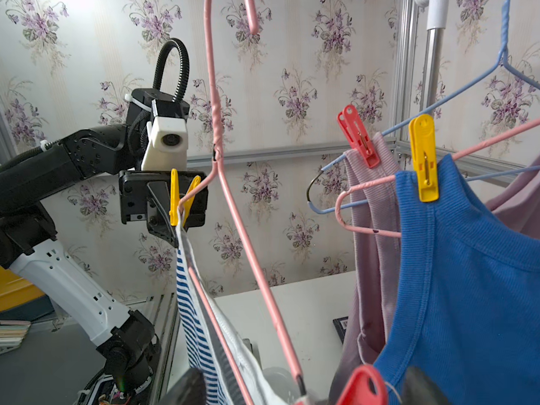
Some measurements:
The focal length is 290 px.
How far is the spot at pixel <286, 283> from me, looking through this camera? (Unit: mm) No need to be exact.
=> ~999 millimeters.
Say the depth of the spot at pixel <479, 116>. (Unit: mm) No need to be exact.
=> ~627 millimeters.
Find the depth of the spot at pixel <130, 325>. (Unit: mm) No need to be exact.
=> ~582 millimeters.
Report the depth value at the spot at pixel <48, 105>. (Unit: mm) No need to be exact.
=> ~744 millimeters.
